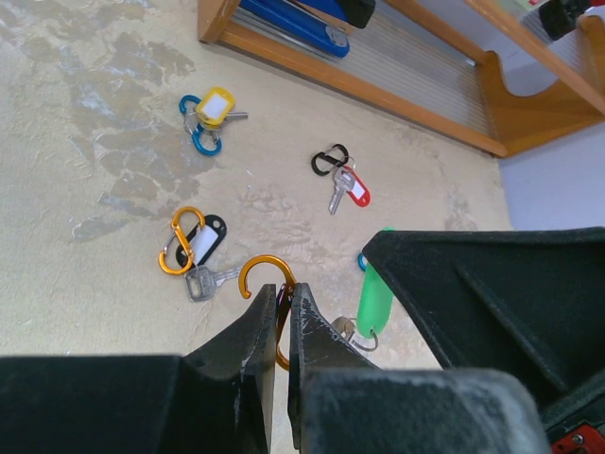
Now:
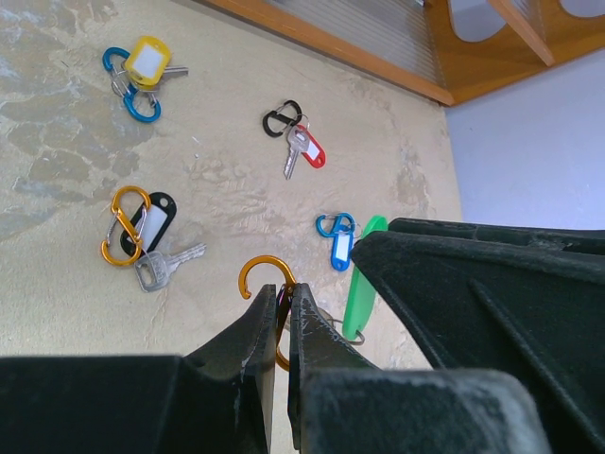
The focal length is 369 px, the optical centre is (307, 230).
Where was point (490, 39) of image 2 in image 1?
[542, 93]
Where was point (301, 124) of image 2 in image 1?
[347, 165]
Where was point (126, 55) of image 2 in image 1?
[198, 101]
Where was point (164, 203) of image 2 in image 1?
[217, 225]
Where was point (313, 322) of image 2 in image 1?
on the gripper
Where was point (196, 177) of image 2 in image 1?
[247, 205]
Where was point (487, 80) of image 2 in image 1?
[541, 132]
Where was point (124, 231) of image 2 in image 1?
[179, 245]
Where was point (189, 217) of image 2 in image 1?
[237, 239]
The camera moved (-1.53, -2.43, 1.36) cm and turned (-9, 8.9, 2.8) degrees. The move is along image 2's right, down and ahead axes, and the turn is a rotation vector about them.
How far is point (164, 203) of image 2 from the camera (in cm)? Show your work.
In image 1: (217, 225)
Lens distortion: small
Without the rotation = (217, 225) rotated by (9, -8.9, -2.8) degrees = (150, 171)
Shift in y = 171 − 203 = -32 px
Pixels from centre = 171 − 230 = -59 px
Depth = (focal length × move down − pixels from centre × move ahead) ÷ shift = (369 × (-2.43) − (-59) × 1.36) ÷ (-32) = (-896.67 − (-80.24)) ÷ (-32) = -816.43 ÷ (-32) = 25.5 cm
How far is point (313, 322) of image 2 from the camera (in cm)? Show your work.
In image 1: it moves with the camera, so can't triangulate
Depth by eye ≈ 10.0 cm
